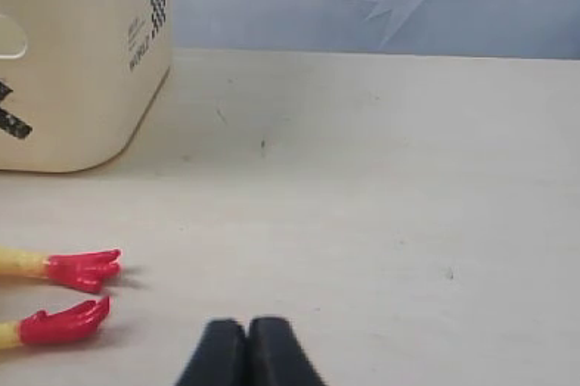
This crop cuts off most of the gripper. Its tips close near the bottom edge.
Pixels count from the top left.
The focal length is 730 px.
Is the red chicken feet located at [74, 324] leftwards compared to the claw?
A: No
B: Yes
B
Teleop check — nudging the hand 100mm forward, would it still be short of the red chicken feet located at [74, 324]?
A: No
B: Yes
B
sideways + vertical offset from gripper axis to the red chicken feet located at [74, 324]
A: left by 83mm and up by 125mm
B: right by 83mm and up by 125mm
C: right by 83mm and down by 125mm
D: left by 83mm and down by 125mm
D
